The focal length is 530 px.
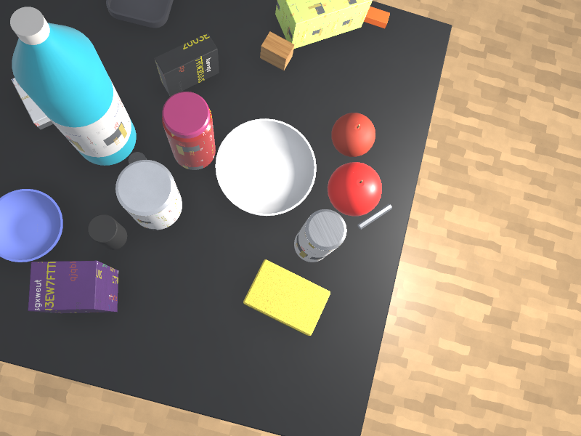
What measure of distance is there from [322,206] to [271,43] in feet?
0.857

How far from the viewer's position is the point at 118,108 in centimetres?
67.7

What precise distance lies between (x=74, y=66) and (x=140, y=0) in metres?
0.351

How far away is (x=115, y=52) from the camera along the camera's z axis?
82.4 centimetres

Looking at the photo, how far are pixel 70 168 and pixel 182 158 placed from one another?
0.573 ft

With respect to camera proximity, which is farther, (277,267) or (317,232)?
(277,267)

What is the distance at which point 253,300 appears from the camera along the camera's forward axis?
0.742 m

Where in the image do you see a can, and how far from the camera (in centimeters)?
[149, 194], 67.5 centimeters

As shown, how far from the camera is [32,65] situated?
52.8cm

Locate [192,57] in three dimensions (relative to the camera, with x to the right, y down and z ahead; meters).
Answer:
(-0.140, -0.227, 0.755)

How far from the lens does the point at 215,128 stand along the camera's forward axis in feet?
2.678

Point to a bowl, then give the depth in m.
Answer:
[28,225], 0.755 m

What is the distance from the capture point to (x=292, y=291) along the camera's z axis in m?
0.750

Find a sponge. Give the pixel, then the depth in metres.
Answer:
[287,298], 0.748 metres

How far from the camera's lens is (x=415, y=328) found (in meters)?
1.557

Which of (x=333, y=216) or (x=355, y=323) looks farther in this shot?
(x=355, y=323)

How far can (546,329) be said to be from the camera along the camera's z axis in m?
1.597

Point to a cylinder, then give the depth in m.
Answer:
(107, 232), 0.701 m

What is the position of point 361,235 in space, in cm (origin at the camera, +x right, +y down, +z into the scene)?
(10.7, 2.6, 80.7)

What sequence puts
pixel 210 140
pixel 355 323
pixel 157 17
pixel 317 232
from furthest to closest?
pixel 157 17 → pixel 355 323 → pixel 210 140 → pixel 317 232

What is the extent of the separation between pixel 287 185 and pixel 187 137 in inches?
7.69
